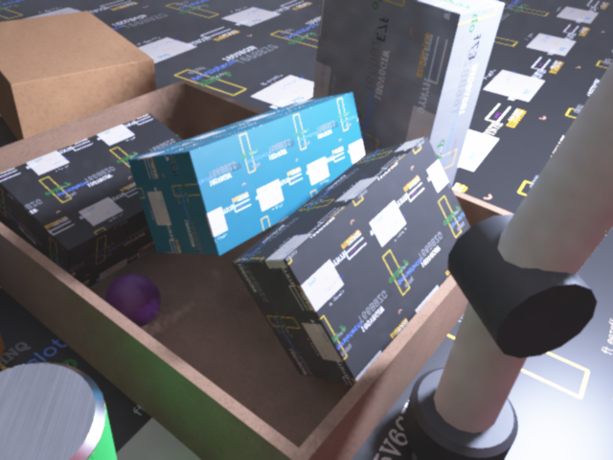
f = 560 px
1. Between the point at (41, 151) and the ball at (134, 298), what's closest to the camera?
the ball at (134, 298)
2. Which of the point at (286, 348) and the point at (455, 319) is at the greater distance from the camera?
the point at (455, 319)
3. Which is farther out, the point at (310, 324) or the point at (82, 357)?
the point at (82, 357)
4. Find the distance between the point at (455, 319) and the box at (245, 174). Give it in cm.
21.2 centimetres
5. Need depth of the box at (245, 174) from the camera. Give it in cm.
39.8 centimetres
